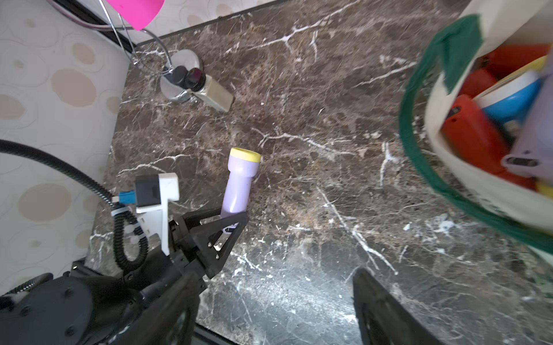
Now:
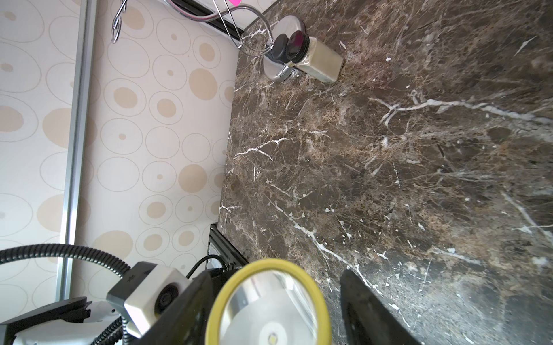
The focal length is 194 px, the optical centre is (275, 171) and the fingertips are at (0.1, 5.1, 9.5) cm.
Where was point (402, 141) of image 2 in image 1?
[271, 159]
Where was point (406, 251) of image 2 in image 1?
[275, 233]
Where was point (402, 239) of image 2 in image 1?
[273, 225]
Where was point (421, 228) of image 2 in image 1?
[283, 215]
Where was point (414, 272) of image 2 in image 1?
[280, 247]
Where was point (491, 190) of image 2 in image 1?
[312, 186]
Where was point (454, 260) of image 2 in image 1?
[299, 231]
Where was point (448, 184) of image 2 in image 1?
[294, 184]
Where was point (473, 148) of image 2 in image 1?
[305, 163]
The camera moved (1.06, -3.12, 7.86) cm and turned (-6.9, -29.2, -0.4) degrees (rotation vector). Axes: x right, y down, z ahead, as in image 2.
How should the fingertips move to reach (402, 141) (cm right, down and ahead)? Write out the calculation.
Same point in image 1: (271, 159)
Lens distortion: small
With the camera's turn undone = (271, 159) rotated by (6.9, 29.2, 0.4) degrees = (379, 132)
Parallax in x = 379 - 402 = -23 px
Pixels from centre = 379 - 275 = 104 px
Depth = (focal length · move right - pixels from centre · move ahead) / parallax = (194 · 1.06 - 104 · 7.86) / (-23) = (205.64 - 817.44) / (-23) = -611.8 / (-23) = 26.6 cm
Right of the camera ≈ 17.5 cm
Down from the camera ≈ -3.8 cm
Offset = (right, down, depth) - fingertips = (17.5, -3.8, 26.6) - (0.1, 5.1, 9.5) = (17.4, -8.9, 17.1) cm
Between the fingers? no
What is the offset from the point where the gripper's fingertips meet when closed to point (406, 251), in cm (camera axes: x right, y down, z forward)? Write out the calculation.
Same point in image 1: (275, 233)
Lens distortion: small
With the camera's turn undone = (275, 233) rotated by (6.9, 29.2, 0.4) degrees = (381, 215)
Parallax in y = 215 - 251 = -36 px
Pixels from centre = 215 - 171 = 44 px
Depth = (focal length · move down - pixels from centre · move ahead) / parallax = (194 · (-3.12) - 44 · 7.86) / (-36) = (-605.28 - 345.84) / (-36) = -951.12 / (-36) = 26.4 cm
Right of the camera ≈ 17.9 cm
Down from the camera ≈ 10.3 cm
Offset = (right, down, depth) - fingertips = (17.9, 10.3, 26.4) - (0.1, 5.1, 9.5) = (17.8, 5.2, 16.9) cm
Between the fingers? no
